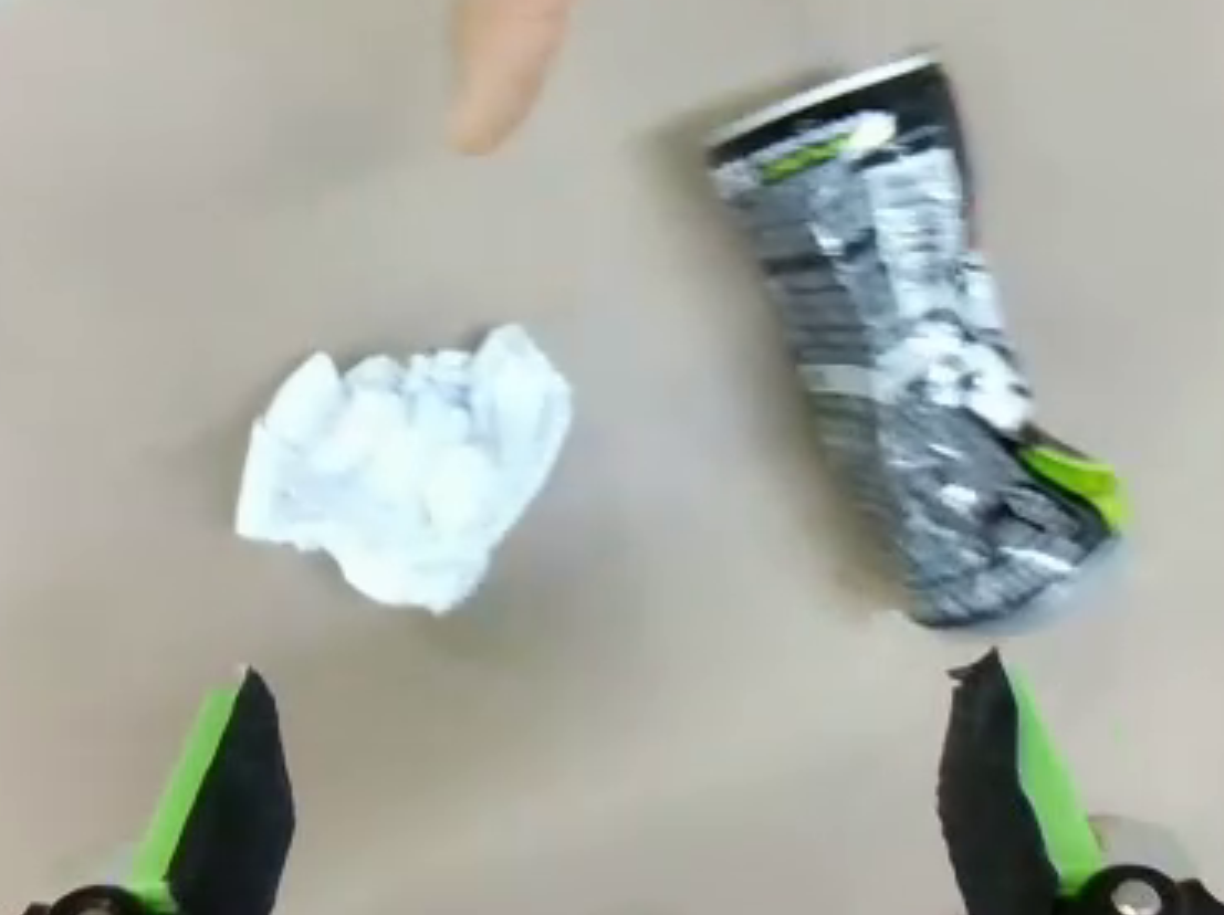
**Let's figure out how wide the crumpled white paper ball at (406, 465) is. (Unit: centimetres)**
5.2 centimetres

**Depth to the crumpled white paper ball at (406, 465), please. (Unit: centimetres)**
22.3 centimetres

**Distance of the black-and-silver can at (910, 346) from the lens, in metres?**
0.217 metres

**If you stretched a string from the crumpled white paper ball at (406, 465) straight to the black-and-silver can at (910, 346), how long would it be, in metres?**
0.097 metres

